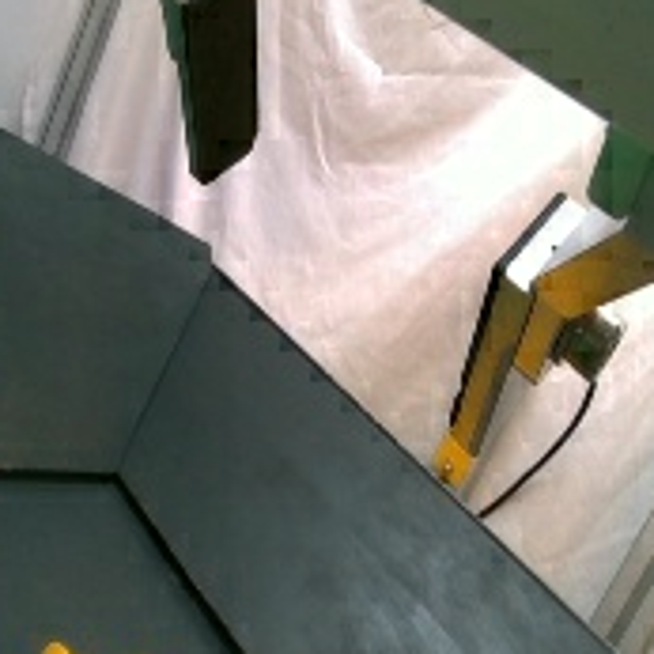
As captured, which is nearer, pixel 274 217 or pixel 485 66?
pixel 485 66

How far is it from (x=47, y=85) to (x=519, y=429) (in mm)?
851

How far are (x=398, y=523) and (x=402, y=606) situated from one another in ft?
0.19

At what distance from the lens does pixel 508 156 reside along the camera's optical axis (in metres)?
0.65

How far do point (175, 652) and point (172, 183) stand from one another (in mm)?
587

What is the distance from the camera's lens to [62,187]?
50.9cm

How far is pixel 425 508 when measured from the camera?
0.51m

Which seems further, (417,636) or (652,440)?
(652,440)

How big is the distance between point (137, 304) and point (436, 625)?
0.35 metres

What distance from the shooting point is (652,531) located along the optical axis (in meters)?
0.49

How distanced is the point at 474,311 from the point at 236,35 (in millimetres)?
506

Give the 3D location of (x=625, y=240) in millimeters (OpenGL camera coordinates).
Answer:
(46, 10, -95)

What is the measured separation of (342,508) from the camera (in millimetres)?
502

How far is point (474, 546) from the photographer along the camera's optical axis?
0.49 m

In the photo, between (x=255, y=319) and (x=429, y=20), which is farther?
(x=429, y=20)

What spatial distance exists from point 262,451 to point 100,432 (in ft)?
0.47

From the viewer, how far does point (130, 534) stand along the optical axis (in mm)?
476

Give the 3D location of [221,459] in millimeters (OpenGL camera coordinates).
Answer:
(-96, -90, -526)

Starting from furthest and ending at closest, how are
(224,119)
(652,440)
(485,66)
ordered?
(485,66), (652,440), (224,119)

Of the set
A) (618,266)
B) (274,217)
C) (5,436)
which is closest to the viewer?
(618,266)

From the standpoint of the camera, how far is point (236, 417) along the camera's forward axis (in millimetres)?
553

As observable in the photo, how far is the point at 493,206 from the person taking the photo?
0.63m

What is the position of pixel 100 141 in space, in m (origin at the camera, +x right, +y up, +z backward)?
(-0.369, 0.225, -0.961)
